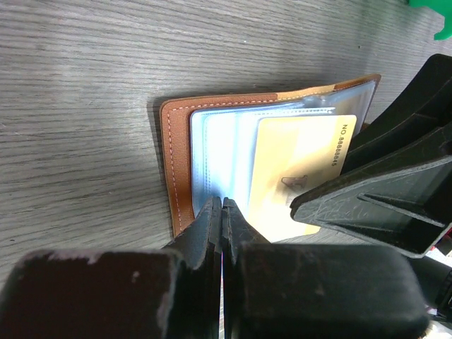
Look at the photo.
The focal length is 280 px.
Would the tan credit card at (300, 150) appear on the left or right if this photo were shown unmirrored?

Right

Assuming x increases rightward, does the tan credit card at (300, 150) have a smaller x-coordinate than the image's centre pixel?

No

